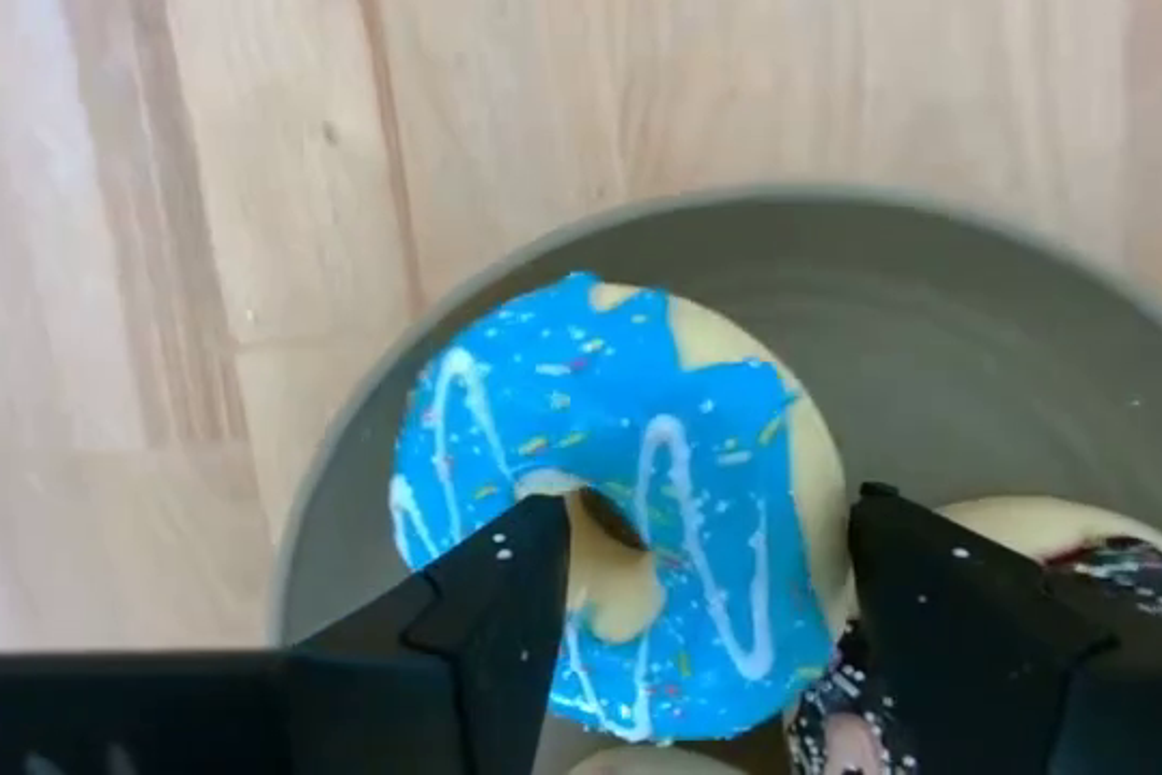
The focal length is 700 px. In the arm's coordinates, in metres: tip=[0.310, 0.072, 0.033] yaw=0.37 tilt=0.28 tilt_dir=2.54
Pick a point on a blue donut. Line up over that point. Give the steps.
Blue donut: pixel (560, 390)
Going straight down, the gripper lands at: (709, 506)
Gap right in the picture ≈ -0.022 m
Gap up in the picture ≈ 0.018 m
Picture right, in the arm's axes = (cos(yaw), sin(yaw)) = (cos(0.37), sin(0.37)) = (0.932, 0.362)
Picture up, in the arm's axes = (-sin(yaw), cos(yaw)) = (-0.362, 0.932)
Move = gap right × picture right + gap up × picture up = -0.022 × (0.932, 0.362) + 0.018 × (-0.362, 0.932) = (-0.027, 0.009) m
Goal = tip + move = (0.310, 0.072) + (-0.027, 0.009) = (0.283, 0.081) m
Distance to move = √((-0.027)² + 0.009²) = 0.028 m
Already lined up (within 0.02 m)? 0.028 ≥ 0.02, so no
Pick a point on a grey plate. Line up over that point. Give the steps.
Grey plate: pixel (1005, 377)
Going straight down, the gripper lands at: (709, 506)
Gap right in the picture ≈ 0.052 m
Gap up in the picture ≈ 0.018 m
Picture right, in the arm's axes = (cos(yaw), sin(yaw)) = (cos(0.37), sin(0.37)) = (0.932, 0.362)
Picture up, in the arm's axes = (-sin(yaw), cos(yaw)) = (-0.362, 0.932)
Move = gap right × picture right + gap up × picture up = 0.052 × (0.932, 0.362) + 0.018 × (-0.362, 0.932) = (0.042, 0.036) m
Goal = tip + move = (0.310, 0.072) + (0.042, 0.036) = (0.352, 0.108) m
Distance to move = √(0.042² + 0.036²) = 0.055 m
Already lined up (within 0.02 m)? 0.055 ≥ 0.02, so no
